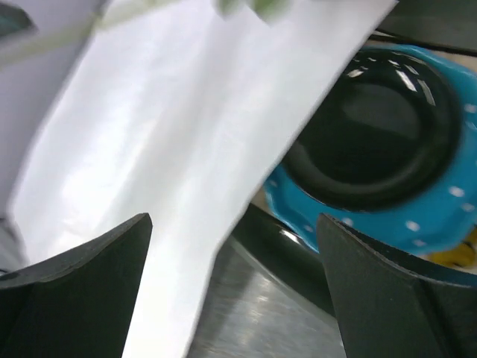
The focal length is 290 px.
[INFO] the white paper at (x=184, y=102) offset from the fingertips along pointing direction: 27.9 centimetres
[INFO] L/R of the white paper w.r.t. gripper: left
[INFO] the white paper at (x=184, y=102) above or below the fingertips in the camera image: above
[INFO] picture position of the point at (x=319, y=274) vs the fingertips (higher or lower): lower
